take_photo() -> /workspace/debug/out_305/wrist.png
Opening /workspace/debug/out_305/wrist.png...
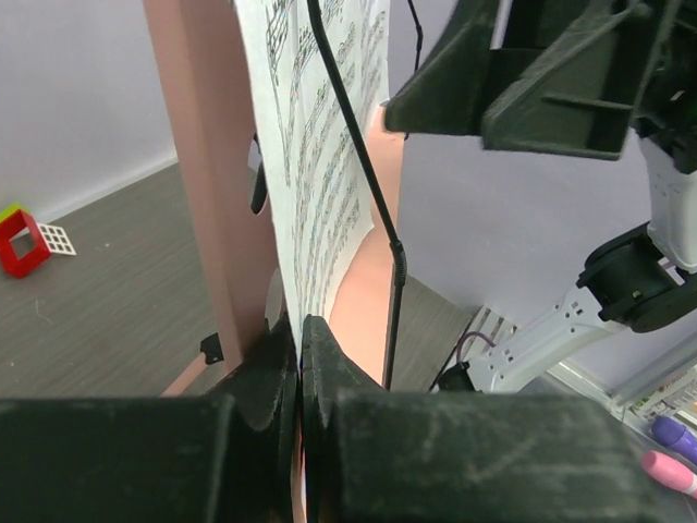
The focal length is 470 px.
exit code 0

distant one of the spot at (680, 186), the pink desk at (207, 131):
spot at (680, 186)
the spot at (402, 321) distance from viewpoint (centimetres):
90.3
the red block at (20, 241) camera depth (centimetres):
72.5
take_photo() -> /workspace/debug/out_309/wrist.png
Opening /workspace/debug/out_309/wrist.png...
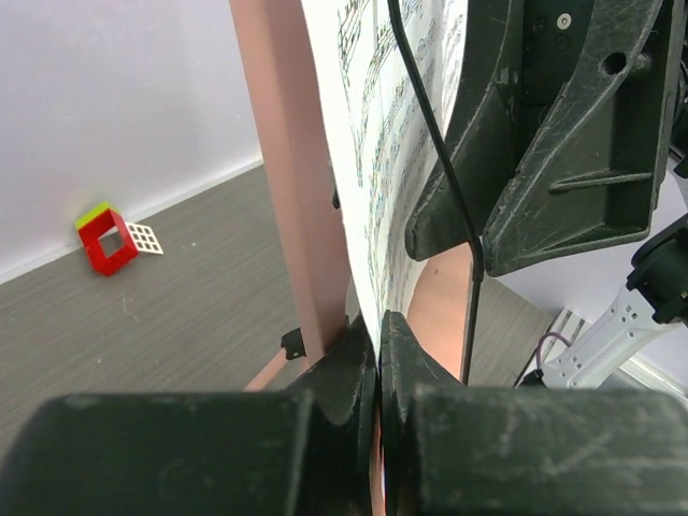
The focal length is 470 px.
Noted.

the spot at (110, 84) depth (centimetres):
73.2
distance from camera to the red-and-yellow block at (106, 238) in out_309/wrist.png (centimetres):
82.2
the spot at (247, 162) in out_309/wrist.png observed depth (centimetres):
106.7
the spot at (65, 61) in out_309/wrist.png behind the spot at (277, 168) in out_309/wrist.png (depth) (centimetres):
57.6
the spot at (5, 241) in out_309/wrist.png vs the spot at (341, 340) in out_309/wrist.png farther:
spot at (5, 241) in out_309/wrist.png
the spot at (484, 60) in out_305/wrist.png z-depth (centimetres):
26.9
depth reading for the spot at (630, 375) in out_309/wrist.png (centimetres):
83.3
